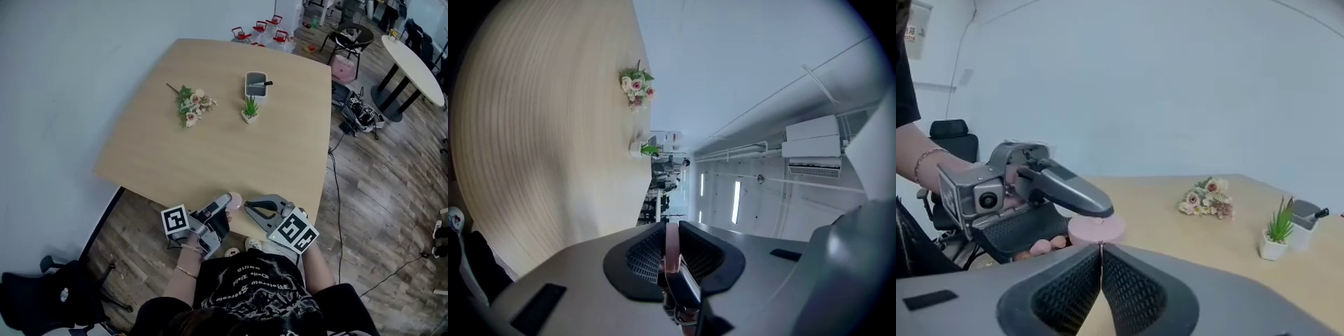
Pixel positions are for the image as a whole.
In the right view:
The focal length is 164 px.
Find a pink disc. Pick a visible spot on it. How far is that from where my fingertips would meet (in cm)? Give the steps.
Where the fingertips would meet: at (1090, 240), depth ~ 10.7 cm
Pink disc: at (1096, 229), depth ~ 13.2 cm
Ahead = object depth - fingertip depth = 13.2 - 10.7 = 2.5 cm
Right of the fingertips ~ 0.4 cm
Down from the fingertips ~ 0.2 cm
Total distance = sqrt(ahead**2 + right**2 + down**2) = sqrt(2.5**2 + 0.4**2 + 0.2**2) = 2.5 cm
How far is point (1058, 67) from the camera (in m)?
1.074
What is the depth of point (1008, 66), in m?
1.163
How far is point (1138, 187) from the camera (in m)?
0.710
